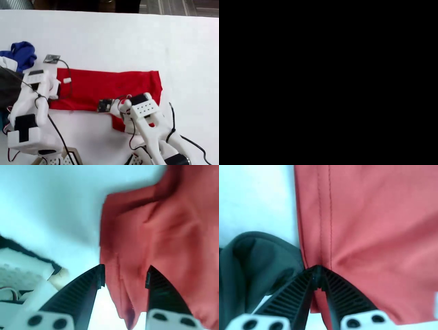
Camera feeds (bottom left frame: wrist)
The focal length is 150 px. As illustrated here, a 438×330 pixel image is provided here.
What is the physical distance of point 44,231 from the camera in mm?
141

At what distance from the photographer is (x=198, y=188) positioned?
0.340ft

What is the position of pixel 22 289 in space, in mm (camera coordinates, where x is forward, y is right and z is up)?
(156, -90, -42)

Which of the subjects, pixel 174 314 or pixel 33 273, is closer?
pixel 174 314

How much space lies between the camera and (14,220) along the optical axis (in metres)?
0.140

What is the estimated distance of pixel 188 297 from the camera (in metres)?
0.147

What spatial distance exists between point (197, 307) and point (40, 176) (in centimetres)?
18.0

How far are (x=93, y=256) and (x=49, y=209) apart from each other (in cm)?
5.6

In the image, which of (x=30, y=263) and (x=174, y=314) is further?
(x=30, y=263)

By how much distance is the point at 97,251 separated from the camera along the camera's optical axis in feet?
0.467

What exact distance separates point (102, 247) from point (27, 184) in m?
0.077

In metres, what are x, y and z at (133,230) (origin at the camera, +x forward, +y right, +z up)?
(0.125, 0.017, 0.014)

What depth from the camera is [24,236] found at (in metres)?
0.147

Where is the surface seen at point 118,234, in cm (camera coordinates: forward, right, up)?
(12.9, 0.5, 1.1)

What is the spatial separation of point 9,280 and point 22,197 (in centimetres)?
8.2

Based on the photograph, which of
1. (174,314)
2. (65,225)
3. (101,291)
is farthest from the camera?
(101,291)

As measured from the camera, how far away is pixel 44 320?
71mm

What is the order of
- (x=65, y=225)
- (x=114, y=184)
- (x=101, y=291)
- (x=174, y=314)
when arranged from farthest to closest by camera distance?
(x=101, y=291) > (x=65, y=225) > (x=114, y=184) > (x=174, y=314)

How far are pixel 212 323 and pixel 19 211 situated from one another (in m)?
0.215

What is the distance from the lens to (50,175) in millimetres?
115

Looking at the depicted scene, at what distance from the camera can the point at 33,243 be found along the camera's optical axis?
149mm

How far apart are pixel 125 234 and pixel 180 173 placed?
0.187 ft
